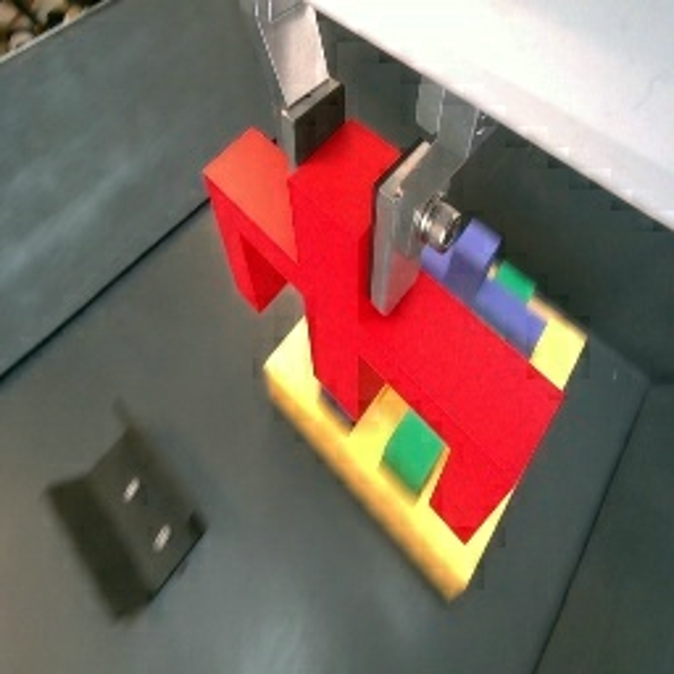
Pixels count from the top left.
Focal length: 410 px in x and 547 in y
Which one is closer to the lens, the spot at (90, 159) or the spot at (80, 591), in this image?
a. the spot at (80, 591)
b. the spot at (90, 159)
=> a.
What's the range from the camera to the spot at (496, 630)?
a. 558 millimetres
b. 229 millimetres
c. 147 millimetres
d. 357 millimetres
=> d.
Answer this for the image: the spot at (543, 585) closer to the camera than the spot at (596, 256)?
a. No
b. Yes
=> b.
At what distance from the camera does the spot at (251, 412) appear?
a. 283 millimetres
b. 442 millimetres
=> b.
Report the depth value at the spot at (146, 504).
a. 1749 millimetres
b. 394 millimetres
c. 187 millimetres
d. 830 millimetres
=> b.
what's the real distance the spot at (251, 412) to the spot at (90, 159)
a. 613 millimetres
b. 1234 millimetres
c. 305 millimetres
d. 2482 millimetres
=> c.
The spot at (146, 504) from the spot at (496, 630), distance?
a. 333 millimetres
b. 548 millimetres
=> a.
